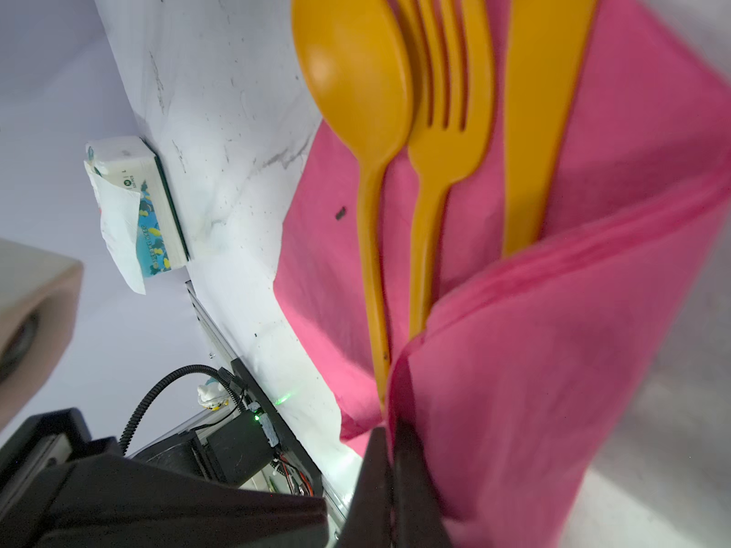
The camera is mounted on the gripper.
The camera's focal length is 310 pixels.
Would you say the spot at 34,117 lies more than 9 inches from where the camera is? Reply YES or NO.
YES
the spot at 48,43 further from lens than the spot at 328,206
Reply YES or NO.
YES
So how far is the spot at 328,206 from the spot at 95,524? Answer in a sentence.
From the spot at 328,206 to the spot at 95,524 it is 5 inches.
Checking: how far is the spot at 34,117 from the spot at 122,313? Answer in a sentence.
A straight line from the spot at 34,117 to the spot at 122,313 would be 11 inches long.
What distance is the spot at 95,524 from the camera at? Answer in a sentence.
The distance between the lens and the spot at 95,524 is 4 inches.
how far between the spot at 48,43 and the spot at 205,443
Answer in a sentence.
The segment joining the spot at 48,43 and the spot at 205,443 has a length of 18 inches.
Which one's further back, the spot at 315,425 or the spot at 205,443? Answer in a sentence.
Between the spot at 315,425 and the spot at 205,443, the greater distance from the camera belongs to the spot at 205,443.
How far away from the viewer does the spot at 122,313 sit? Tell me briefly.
The spot at 122,313 sits 21 inches from the camera.
